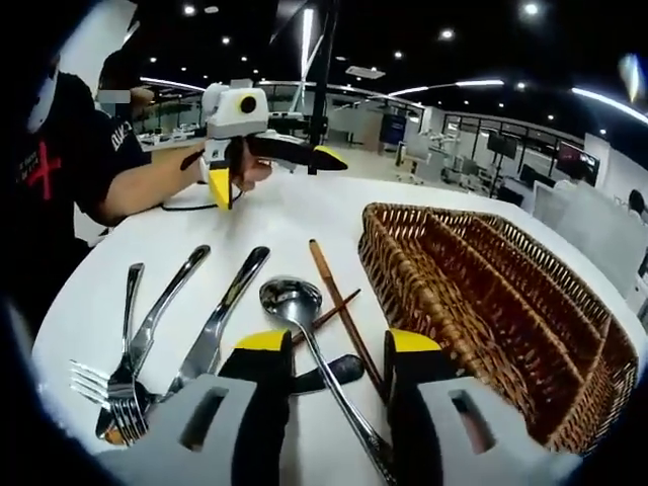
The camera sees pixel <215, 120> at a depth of 8 inches.
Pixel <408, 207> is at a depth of 9 inches.
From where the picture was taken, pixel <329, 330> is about 6 inches away.
